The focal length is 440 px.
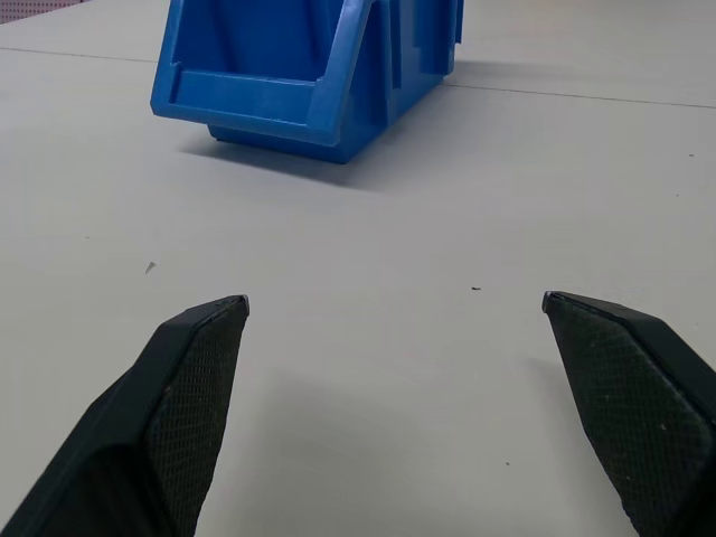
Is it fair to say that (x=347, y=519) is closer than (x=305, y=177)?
Yes

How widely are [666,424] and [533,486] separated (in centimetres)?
4.6

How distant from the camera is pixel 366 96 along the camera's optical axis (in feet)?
0.729

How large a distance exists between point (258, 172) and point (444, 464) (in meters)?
0.175

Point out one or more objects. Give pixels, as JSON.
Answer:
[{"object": "bin", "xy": [308, 67]}]

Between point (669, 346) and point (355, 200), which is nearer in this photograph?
point (669, 346)

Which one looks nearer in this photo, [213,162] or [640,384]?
[640,384]

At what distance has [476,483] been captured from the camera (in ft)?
0.337

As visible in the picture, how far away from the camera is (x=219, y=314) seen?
0.086m

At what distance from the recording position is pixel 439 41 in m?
0.271

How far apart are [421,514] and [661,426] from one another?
0.056 m

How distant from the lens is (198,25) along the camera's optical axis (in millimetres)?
239

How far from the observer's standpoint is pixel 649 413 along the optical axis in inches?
2.64

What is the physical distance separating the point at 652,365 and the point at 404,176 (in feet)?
0.534

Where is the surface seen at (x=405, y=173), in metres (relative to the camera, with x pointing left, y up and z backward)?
(-0.026, 0.046, -0.218)

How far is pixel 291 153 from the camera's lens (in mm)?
244

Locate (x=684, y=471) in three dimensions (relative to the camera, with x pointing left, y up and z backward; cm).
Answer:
(-4.5, -2.8, -6.0)

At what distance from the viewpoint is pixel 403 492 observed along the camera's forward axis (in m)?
0.102
